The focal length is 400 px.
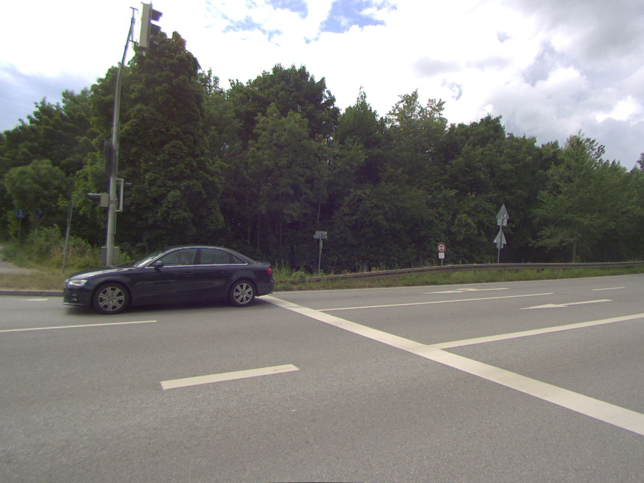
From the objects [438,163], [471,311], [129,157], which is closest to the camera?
[471,311]

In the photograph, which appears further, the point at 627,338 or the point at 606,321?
the point at 606,321

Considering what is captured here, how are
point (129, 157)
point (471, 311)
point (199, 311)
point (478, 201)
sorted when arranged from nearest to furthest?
1. point (199, 311)
2. point (471, 311)
3. point (129, 157)
4. point (478, 201)

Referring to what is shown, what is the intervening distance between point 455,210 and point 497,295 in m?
21.4

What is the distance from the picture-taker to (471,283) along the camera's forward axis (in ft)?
54.4

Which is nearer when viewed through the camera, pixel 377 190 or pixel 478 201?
pixel 377 190

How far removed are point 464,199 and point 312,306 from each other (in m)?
27.8

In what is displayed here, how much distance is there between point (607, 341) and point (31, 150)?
34.5 m

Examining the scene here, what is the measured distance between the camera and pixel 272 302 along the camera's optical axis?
31.9ft

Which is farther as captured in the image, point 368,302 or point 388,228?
point 388,228

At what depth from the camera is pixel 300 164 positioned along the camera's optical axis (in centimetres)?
2646

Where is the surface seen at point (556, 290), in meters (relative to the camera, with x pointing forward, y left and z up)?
(14.45, -8.47, -1.70)

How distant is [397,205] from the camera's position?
1182 inches

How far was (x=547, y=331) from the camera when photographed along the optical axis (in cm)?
721

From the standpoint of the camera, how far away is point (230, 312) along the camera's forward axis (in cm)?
823

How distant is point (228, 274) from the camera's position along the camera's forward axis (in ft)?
30.1

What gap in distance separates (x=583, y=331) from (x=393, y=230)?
2351 cm

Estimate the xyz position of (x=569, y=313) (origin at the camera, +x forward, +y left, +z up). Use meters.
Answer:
(9.22, -5.72, -1.60)

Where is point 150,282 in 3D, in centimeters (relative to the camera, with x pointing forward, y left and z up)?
(839, 365, -84)

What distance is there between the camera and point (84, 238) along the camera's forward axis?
2131 centimetres

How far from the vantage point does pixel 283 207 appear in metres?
24.8

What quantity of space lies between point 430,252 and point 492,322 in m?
24.0

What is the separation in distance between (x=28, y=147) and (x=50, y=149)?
3.07 meters
